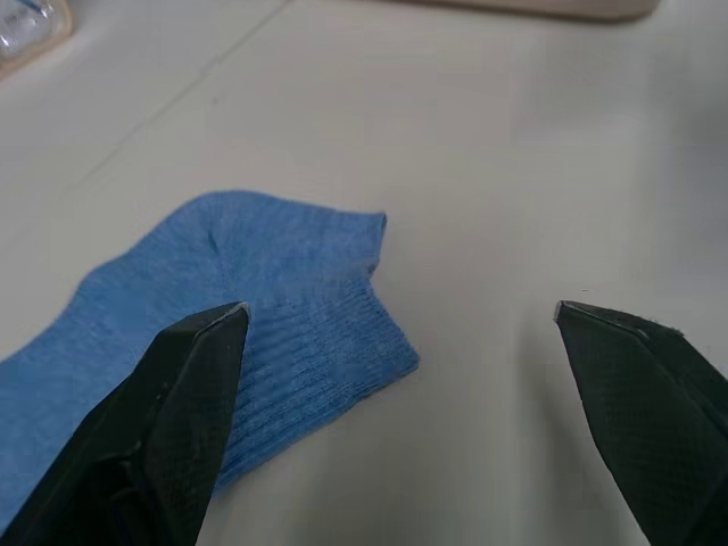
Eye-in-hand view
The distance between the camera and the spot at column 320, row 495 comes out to 10.6 cm.
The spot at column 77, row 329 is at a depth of 13.8 cm.
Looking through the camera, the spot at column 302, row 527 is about 10.2 cm away.
